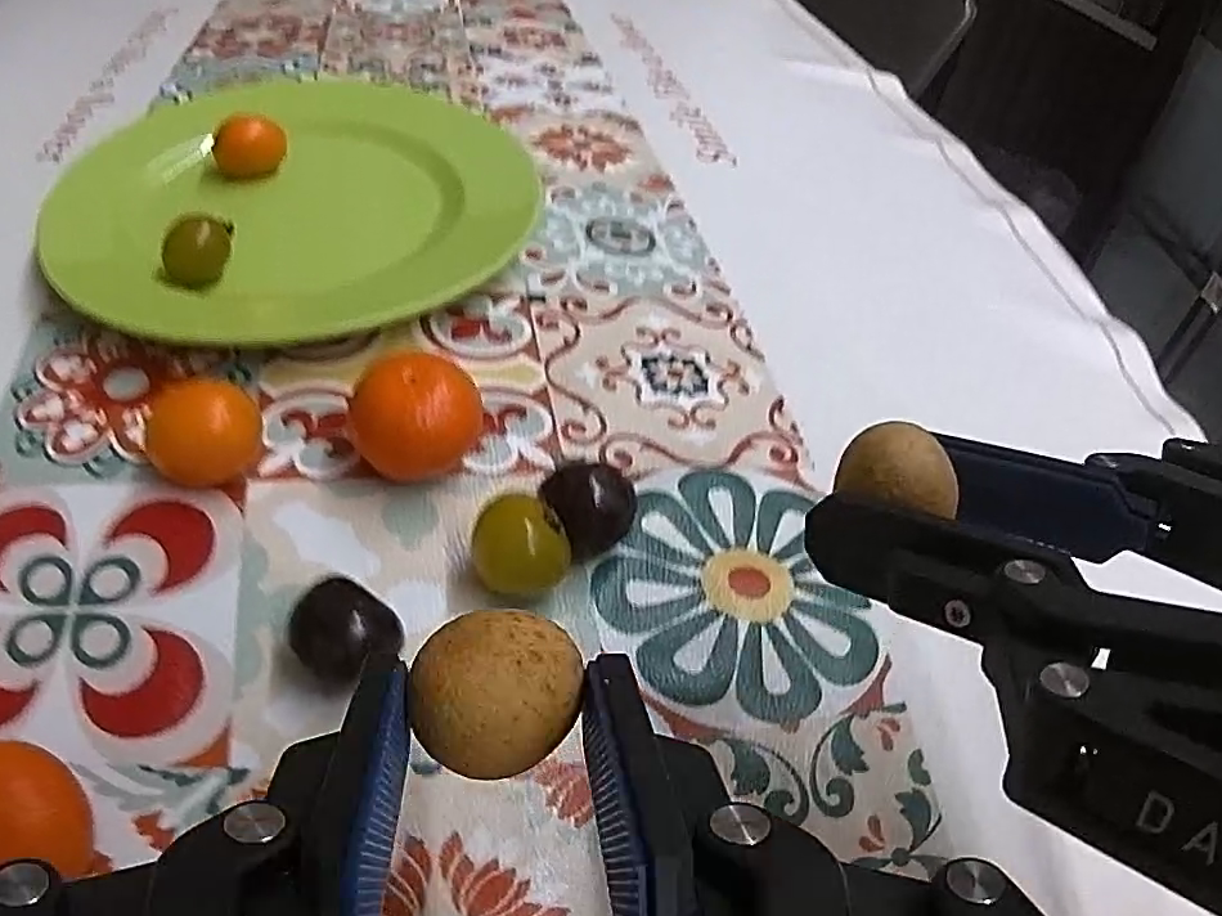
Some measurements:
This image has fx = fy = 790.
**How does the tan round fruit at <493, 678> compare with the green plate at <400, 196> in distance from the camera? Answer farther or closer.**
closer

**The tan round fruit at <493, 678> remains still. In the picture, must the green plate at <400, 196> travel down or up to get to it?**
down

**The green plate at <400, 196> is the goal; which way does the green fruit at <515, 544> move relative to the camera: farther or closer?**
farther

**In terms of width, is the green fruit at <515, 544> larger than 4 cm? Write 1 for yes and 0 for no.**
0

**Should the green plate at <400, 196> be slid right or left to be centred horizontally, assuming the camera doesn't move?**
right

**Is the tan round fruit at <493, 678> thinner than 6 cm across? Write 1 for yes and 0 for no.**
1

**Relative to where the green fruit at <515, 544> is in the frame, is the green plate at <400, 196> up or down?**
up

